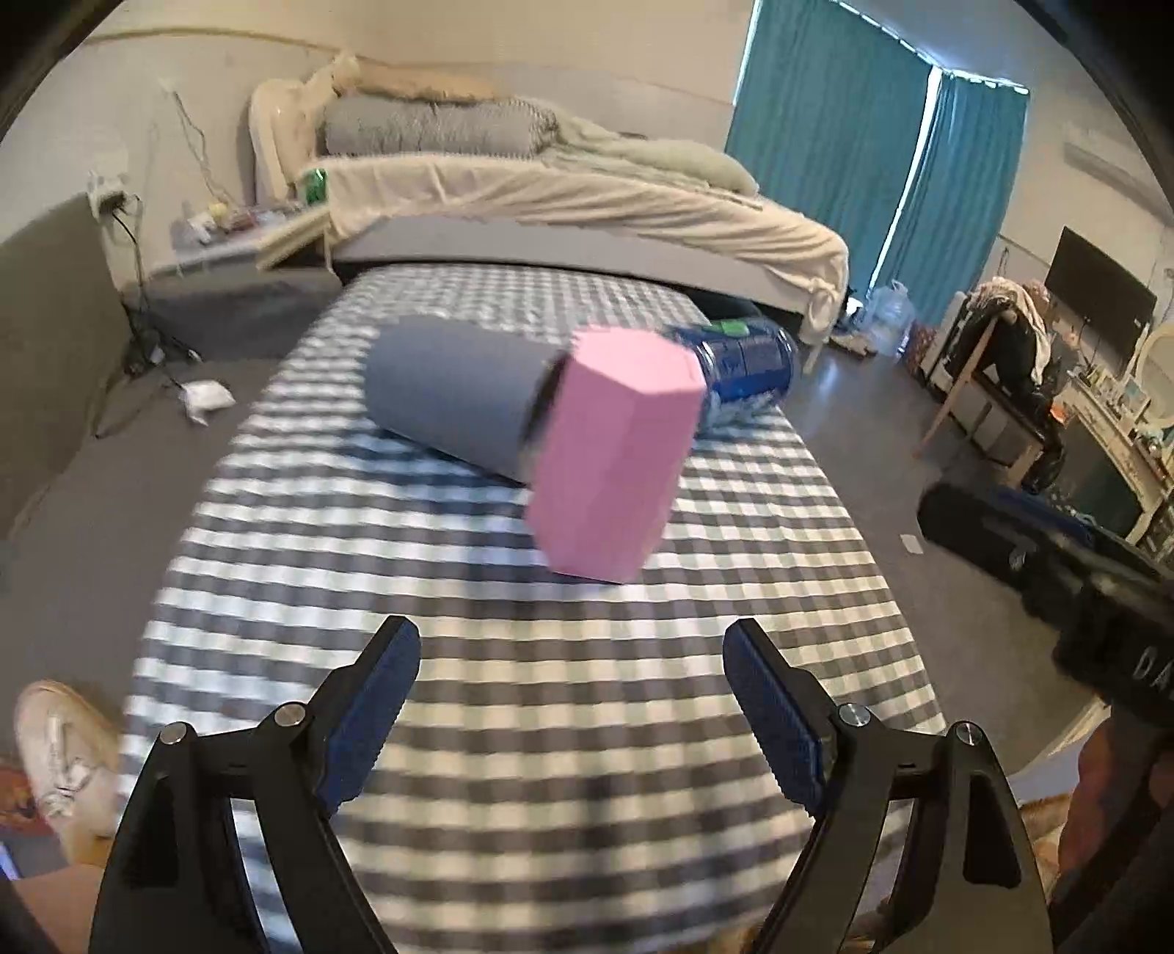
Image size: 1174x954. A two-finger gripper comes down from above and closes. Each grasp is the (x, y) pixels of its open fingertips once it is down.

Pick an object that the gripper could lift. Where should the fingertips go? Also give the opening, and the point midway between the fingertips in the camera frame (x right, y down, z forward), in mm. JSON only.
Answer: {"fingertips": [[527, 405], [715, 456]], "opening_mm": 76, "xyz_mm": [20, -28, 173]}

